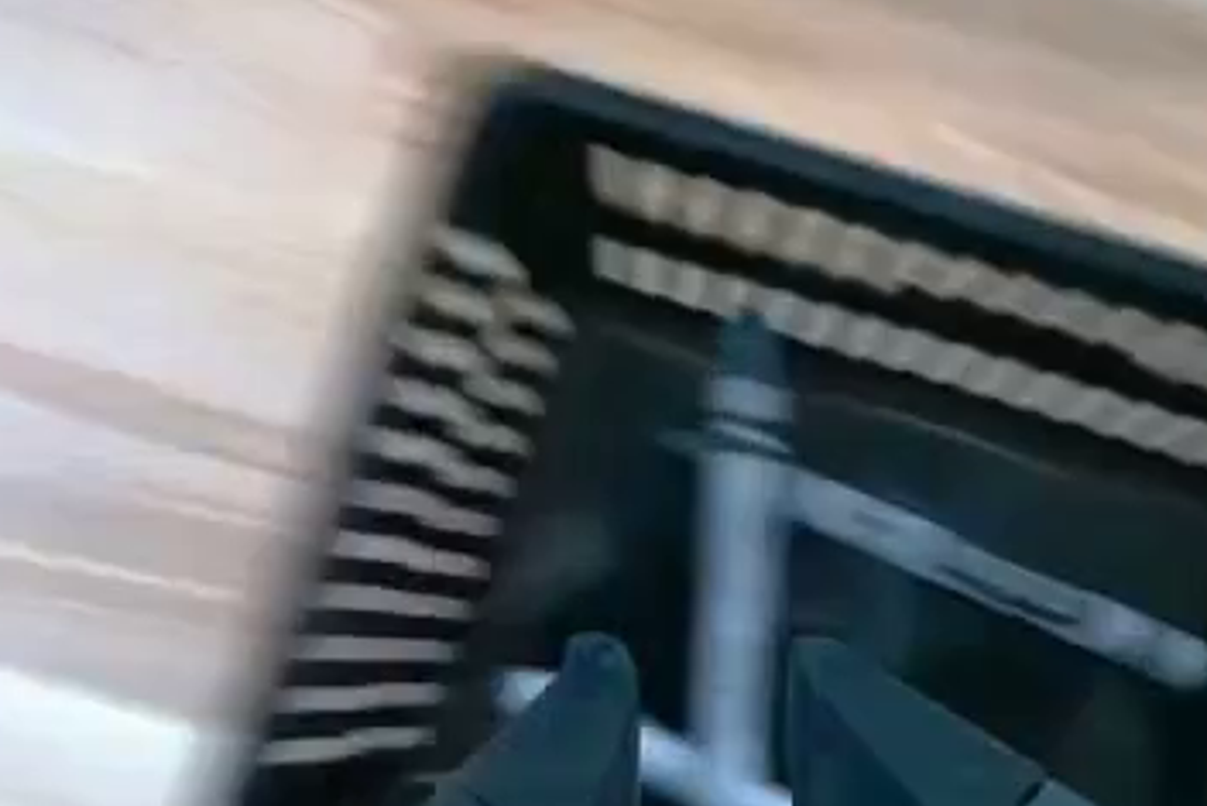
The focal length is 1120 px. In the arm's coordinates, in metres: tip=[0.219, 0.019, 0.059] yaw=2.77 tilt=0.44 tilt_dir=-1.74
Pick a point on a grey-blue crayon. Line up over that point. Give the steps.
Grey-blue crayon: at (749, 396)
Spot straight below the gripper: (729, 642)
Error right in the image ≈ 0.003 m
Error up in the image ≈ 0.038 m
Image right, in the arm's axes = (cos(yaw), sin(yaw)) = (cos(2.77), sin(2.77)) = (-0.932, 0.363)
Image up, in the arm's axes = (-sin(yaw), cos(yaw)) = (-0.363, -0.932)
Move = error right × image right + error up × image up = 0.003 × (-0.932, 0.363) + 0.038 × (-0.363, -0.932) = (-0.017, -0.034) m
Goal = tip + move = (0.219, 0.019) + (-0.017, -0.034) = (0.202, -0.015) m
Distance to move = √((-0.017)² + (-0.034)²) = 0.038 m
Already lined up (within 0.02 m)? 0.038 ≥ 0.02, so no
